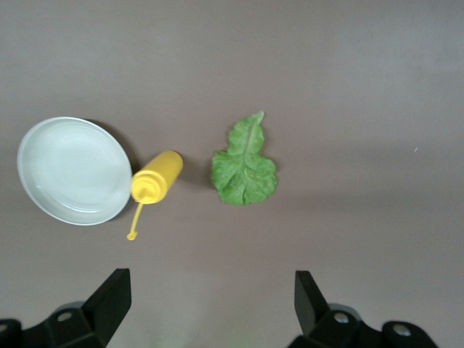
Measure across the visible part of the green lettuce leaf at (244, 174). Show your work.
Actual size ≈ 13.7 cm
Endpoints: (234, 129), (250, 202)
Apparent size = sqrt((250 - 234)^2 + (202 - 129)^2) = 75 px
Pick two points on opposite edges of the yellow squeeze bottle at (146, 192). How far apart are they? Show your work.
Actual size ≈ 4.3 cm
Endpoints: (132, 181), (159, 201)
Apparent size = sqrt((159 - 132)^2 + (201 - 181)^2) = 34 px
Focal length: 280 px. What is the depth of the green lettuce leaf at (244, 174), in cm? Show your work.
Depth = focal length * actual size / apparent size = 280 * 13.7 / 75 = 51.1 cm
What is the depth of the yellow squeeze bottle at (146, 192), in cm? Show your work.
Depth = focal length * actual size / apparent size = 280 * 4.3 / 34 = 35.4 cm
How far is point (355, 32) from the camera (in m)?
0.44
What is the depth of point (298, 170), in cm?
50.6
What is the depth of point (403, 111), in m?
0.47
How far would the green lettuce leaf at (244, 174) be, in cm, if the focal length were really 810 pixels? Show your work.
Depth = focal length * actual size / apparent size = 810 * 13.7 / 75 = 148.0 cm
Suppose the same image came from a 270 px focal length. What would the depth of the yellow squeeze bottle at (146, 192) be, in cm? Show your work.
Depth = focal length * actual size / apparent size = 270 * 4.3 / 34 = 34.1 cm
